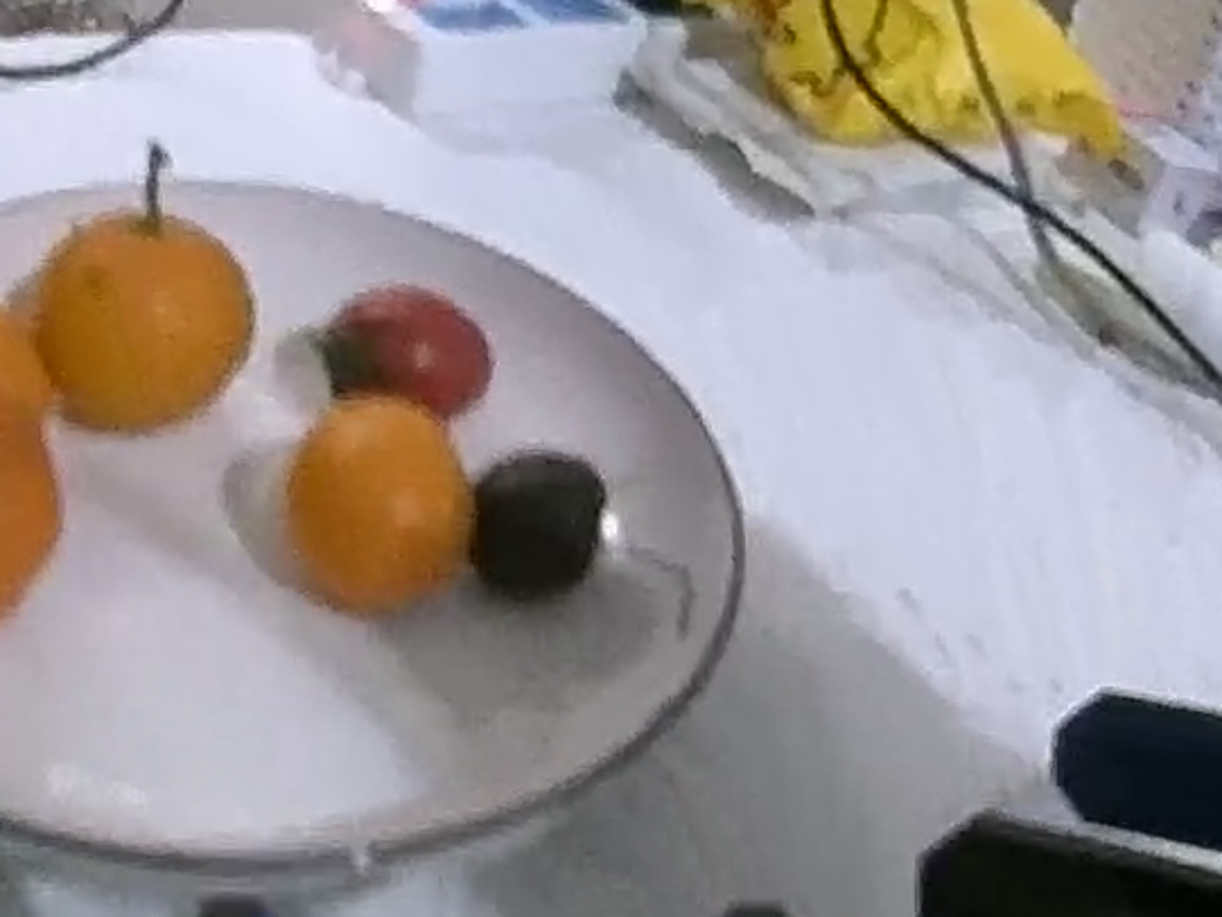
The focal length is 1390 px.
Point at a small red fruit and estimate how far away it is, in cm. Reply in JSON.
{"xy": [396, 339], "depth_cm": 26.4}
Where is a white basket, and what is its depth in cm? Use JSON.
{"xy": [1211, 32], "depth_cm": 42.9}
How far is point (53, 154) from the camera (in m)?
0.355
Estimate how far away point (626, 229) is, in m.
0.376
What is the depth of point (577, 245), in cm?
36.4
